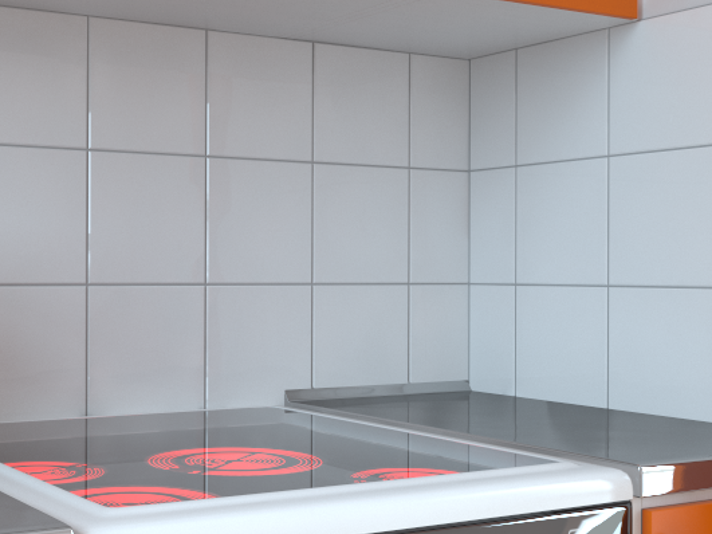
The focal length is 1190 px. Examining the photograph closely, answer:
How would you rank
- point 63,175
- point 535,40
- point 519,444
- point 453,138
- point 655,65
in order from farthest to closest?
point 453,138 > point 535,40 > point 655,65 > point 63,175 > point 519,444

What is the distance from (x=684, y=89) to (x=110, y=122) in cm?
78

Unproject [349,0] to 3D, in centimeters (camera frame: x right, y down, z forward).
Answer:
(-1, -35, 156)

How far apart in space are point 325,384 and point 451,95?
526 mm

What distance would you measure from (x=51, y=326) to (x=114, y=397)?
14cm

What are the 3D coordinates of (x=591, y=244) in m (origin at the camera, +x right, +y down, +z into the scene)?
(0.34, -0.03, 1.79)

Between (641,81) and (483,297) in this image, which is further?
(483,297)

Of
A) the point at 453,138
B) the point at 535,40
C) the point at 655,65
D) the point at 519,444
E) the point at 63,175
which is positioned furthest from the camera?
the point at 453,138

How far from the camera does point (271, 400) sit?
1.78m

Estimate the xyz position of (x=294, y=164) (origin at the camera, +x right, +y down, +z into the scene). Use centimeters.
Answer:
(-9, -16, 181)

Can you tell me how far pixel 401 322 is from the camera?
6.33 ft

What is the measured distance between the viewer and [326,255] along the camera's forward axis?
184cm

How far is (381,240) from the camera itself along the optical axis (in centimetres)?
191

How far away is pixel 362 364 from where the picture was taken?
1.88 m

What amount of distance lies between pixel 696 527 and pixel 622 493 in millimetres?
118

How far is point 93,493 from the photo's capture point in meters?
1.03

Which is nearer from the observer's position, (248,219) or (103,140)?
(103,140)

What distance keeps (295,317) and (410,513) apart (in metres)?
0.76

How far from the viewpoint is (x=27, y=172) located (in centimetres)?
156

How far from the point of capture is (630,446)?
54.7 inches

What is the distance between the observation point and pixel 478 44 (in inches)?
74.3

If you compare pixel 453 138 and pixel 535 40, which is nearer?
pixel 535 40

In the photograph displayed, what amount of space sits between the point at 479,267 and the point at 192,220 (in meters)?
0.52
